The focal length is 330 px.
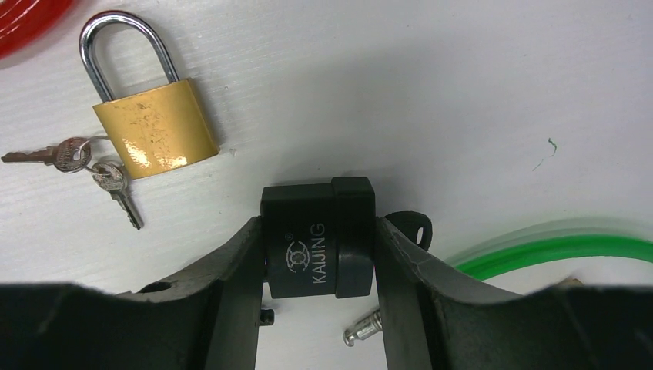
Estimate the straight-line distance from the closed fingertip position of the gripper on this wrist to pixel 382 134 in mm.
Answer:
49

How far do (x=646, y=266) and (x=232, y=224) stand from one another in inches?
10.56

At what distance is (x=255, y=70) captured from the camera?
13.3cm

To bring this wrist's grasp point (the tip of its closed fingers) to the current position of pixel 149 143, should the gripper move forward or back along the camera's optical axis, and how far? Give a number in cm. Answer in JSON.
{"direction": "back", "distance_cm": 2.3}

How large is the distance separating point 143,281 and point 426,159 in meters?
0.153

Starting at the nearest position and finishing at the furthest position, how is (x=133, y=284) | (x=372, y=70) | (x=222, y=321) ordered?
1. (x=222, y=321)
2. (x=372, y=70)
3. (x=133, y=284)

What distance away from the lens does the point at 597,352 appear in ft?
0.101

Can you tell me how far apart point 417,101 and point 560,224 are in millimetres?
122

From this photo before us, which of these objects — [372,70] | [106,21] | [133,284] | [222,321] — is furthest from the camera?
[133,284]

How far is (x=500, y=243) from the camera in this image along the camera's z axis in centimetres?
19.2

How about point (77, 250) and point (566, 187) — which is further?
point (566, 187)

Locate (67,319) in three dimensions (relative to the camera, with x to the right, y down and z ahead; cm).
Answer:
(-2.7, 1.4, 3.5)

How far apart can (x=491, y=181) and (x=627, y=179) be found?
0.280ft

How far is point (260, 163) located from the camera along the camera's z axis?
15.0 centimetres

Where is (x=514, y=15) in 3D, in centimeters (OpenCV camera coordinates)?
(8.1, -7.2, 14.0)

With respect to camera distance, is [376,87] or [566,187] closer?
[376,87]

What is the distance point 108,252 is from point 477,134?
18.5 cm

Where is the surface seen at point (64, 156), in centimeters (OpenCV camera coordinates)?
(-10.4, -1.2, 13.2)

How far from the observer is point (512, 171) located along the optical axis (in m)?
0.173

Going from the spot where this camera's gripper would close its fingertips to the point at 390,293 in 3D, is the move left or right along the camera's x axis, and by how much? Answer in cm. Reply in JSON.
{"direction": "right", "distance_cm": 2.2}

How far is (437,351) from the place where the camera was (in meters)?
0.064

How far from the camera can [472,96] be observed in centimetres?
15.2

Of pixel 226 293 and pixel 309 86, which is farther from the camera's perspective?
pixel 309 86

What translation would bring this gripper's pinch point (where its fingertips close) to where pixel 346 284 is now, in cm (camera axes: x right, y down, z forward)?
(1.2, 2.8, 0.2)

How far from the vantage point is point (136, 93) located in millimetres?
130

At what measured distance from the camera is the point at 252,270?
10.7cm

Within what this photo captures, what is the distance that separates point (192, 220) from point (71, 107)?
6.5 cm
